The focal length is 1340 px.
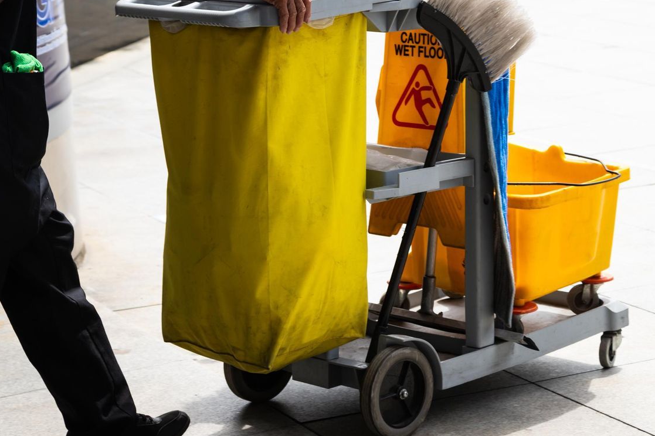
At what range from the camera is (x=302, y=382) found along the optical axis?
3963mm

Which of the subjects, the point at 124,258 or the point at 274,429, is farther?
the point at 124,258

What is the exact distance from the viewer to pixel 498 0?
352cm

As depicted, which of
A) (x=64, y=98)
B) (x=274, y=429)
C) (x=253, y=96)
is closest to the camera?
(x=253, y=96)

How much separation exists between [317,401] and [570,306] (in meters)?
0.87

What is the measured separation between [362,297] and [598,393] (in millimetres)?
860

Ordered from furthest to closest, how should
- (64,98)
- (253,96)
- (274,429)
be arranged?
(64,98) > (274,429) > (253,96)

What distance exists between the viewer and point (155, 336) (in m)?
4.68

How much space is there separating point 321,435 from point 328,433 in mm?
21

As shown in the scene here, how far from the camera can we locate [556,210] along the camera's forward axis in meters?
3.95

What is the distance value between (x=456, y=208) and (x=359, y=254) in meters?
0.49

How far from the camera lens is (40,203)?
11.2 feet

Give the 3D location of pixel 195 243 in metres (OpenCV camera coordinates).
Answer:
(-0.35, 0.07, 3.60)

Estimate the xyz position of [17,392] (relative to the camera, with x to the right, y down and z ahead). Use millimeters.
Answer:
(-964, 544, 4223)

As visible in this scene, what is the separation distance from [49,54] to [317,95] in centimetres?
204

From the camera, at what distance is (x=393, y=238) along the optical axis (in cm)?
566

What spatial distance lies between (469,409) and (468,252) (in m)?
0.48

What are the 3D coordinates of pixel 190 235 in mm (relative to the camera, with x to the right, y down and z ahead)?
(-367, 48, 3605)

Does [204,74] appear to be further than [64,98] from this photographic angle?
No

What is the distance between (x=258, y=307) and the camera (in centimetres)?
346

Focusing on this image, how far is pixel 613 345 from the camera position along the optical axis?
13.7 ft

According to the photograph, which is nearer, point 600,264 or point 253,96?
point 253,96

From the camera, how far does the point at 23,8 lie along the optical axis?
10.9 ft
